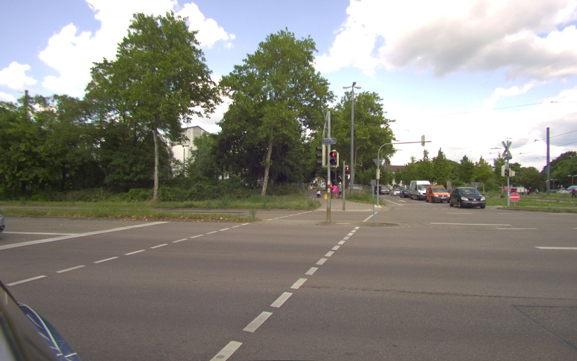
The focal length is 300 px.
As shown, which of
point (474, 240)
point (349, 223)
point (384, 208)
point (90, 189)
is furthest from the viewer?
point (90, 189)

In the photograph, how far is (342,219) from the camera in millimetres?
14019

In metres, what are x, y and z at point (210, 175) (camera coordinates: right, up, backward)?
(-8.30, 0.40, -33.75)

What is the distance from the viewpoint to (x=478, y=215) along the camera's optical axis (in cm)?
1712

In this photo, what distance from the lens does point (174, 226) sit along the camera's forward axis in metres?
10.8

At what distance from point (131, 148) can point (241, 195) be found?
1106cm

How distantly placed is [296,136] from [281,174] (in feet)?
40.1

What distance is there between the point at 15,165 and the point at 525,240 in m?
33.4

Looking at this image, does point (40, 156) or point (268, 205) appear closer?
point (268, 205)

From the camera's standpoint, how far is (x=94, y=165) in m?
29.7

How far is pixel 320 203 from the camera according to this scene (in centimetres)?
2599

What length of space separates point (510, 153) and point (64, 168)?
3951 cm

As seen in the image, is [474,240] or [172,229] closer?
[474,240]

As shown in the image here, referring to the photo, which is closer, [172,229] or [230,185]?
[172,229]

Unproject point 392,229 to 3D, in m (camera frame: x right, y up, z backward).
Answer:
(3.68, -1.64, -10.22)

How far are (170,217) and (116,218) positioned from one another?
2388 mm

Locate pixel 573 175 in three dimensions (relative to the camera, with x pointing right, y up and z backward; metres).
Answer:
(71.99, 0.96, -74.46)

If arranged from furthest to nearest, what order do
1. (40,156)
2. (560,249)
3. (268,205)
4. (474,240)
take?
(40,156)
(268,205)
(474,240)
(560,249)

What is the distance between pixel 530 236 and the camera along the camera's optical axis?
343 inches

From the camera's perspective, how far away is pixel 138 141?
3068 cm

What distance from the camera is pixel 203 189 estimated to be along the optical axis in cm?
2803

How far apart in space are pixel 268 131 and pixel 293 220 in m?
10.2

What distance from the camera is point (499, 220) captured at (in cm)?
1380
